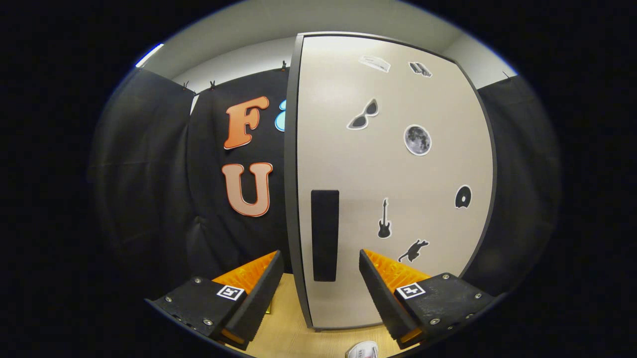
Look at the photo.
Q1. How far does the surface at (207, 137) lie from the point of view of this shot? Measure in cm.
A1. 70.8 centimetres

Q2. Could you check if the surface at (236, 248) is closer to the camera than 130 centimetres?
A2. yes

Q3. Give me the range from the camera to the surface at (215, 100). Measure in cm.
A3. 69.3 centimetres

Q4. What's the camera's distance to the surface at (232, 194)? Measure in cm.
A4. 73.9 centimetres

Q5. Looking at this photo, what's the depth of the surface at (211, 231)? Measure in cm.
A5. 73.1 centimetres

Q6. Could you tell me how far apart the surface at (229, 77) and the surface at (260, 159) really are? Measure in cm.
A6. 73.6 centimetres

